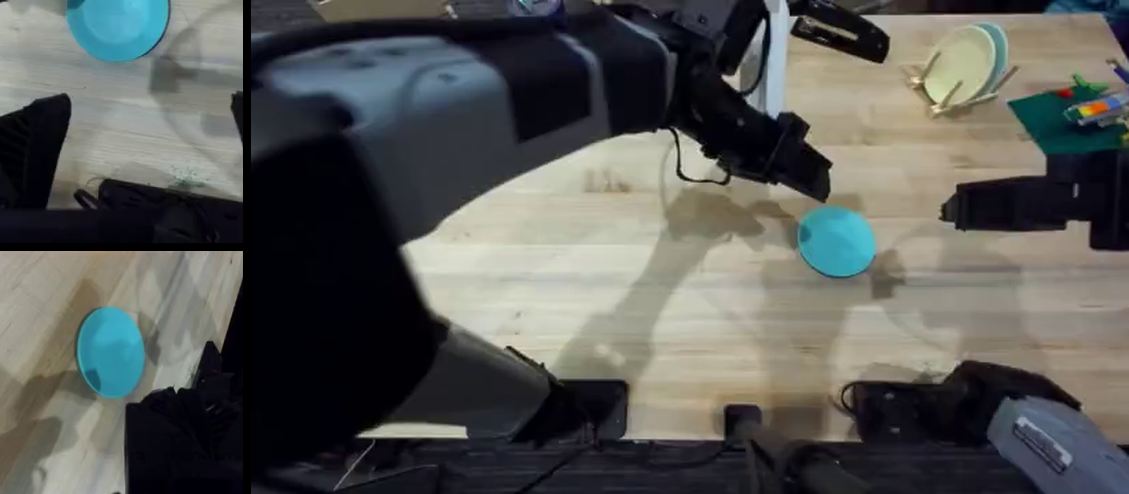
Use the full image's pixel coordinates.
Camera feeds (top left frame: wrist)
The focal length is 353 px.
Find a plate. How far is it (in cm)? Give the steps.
Location: (118, 7)
Edges: (65, 7), (170, 7)
Size in pixels = 170 − 65 = 105 px
Real size ≈ 11.7 cm
Depth = focal length × real size ÷ size in pixels = 353 × 11.7 ÷ 105 = 39.3 cm
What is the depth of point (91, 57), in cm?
40.6
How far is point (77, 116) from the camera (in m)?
0.422
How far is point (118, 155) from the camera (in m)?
0.421
